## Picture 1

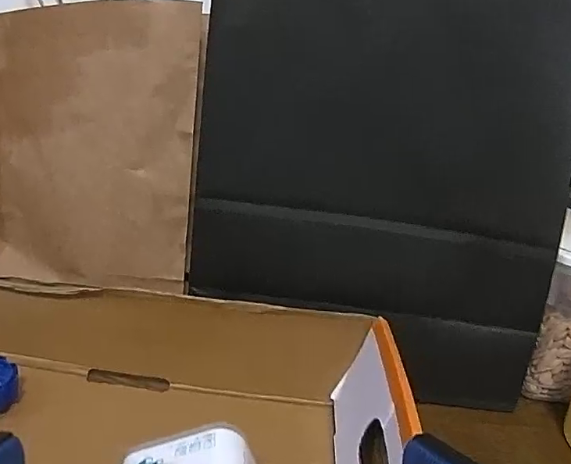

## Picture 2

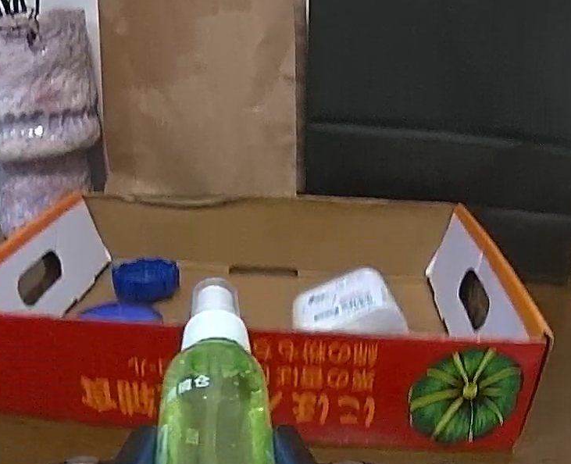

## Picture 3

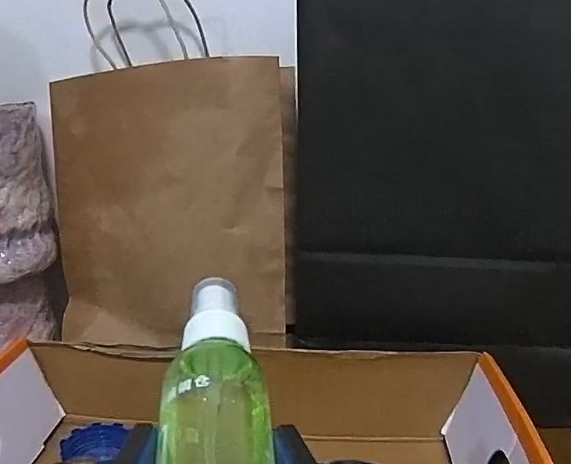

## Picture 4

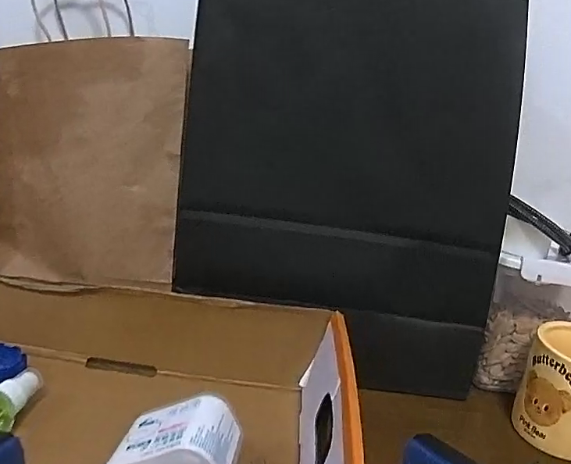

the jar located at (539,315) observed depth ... 0.455 m.
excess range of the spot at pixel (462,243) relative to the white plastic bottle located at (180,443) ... 0.172 m.
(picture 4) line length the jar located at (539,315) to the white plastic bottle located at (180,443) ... 0.329 m.
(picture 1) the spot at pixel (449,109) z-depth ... 0.362 m.
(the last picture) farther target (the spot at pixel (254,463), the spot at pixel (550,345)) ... The spot at pixel (550,345).
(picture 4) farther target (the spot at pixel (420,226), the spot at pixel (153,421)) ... The spot at pixel (420,226).
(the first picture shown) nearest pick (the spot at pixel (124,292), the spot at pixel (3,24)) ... The spot at pixel (124,292).
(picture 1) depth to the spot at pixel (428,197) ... 0.378 m.
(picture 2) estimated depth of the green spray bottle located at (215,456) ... 0.118 m.
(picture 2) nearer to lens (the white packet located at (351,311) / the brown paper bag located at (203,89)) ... The white packet.
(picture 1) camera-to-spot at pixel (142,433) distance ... 0.335 m.
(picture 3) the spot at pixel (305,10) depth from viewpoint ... 0.375 m.
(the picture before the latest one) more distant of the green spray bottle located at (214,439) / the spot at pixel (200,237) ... The spot at pixel (200,237).
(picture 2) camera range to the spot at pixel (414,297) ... 0.471 m.
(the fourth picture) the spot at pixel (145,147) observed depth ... 0.494 m.
